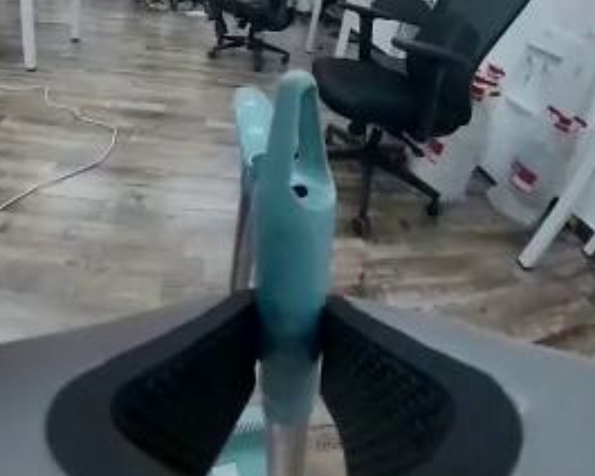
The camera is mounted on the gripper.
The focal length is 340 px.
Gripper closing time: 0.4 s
Guess how far the surface at <142, 169> is from the lens. In cm, please.

120.2 centimeters.

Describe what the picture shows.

A gripper with black fingers holds a teal handle with a loop at its top, with office chairs, white table legs and clear plastic containers on the floor behind it.

The spot @ <295, 187> or the surface at <122, 279>, which one's closer?

The spot @ <295, 187>.

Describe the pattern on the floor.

The floor has a wood-grain plank pattern in greys and browns.

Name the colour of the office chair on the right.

Black

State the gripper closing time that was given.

The gripper closing time is 0.4 s.

